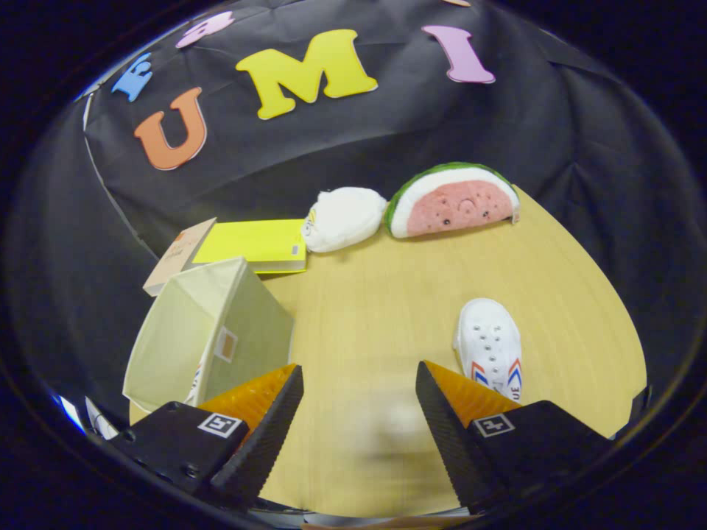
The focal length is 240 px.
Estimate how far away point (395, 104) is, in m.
0.497
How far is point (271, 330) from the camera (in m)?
0.326
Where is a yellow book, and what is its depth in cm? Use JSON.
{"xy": [252, 243], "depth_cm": 49.9}
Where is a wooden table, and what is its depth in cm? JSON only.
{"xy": [385, 309], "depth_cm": 38.4}
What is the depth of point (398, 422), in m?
0.237
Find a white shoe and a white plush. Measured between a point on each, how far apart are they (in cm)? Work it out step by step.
White shoe: pixel (490, 340), depth ≈ 24.4 cm
White plush: pixel (343, 216), depth ≈ 46.0 cm
Difference across the image ≈ 29.1 cm
Depth difference = 46.0 − 24.4 = 21.6 cm
Straight-line distance = √(difference across the image² + depth difference²) = √(29.1² + 21.6²) = 36.2 cm
